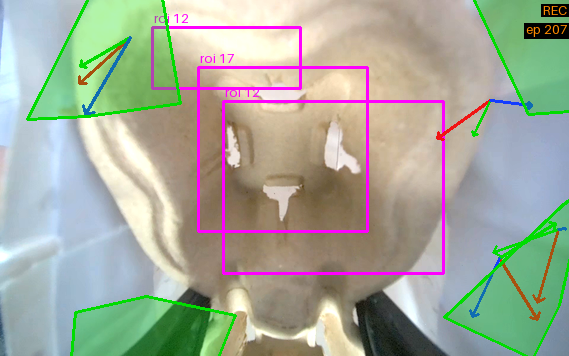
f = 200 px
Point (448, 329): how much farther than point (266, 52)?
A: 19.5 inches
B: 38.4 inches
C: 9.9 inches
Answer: C
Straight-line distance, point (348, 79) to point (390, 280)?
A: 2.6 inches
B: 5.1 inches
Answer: A
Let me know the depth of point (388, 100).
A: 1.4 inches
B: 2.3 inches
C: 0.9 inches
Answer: B
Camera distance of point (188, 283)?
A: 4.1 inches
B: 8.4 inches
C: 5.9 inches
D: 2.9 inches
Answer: D
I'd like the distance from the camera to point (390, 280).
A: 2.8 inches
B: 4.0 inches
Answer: A
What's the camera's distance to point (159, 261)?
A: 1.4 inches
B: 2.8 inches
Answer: B
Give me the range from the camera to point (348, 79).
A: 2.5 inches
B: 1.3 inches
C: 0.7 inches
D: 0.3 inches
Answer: A
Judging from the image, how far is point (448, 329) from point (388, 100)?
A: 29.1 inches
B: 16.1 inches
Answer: B
